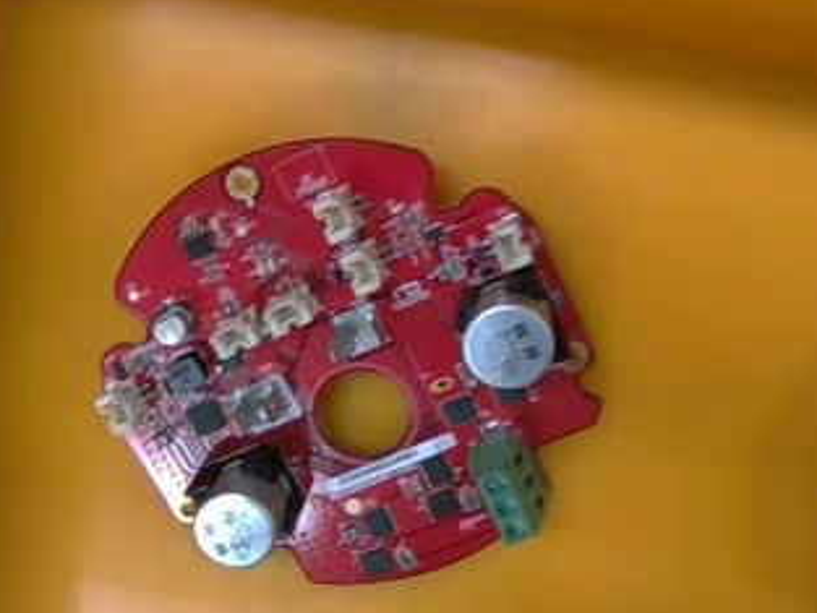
> Measured lengthwise in real life, which is shorter, the green connector or the circuit board at (246, 303)?
green connector
> When the green connector is moved to the circuit board at (246, 303), does it go right or left in the photo?
left
> To bring the circuit board at (246, 303) over to the green connector, does the robot need to move it down or up in the image?
down
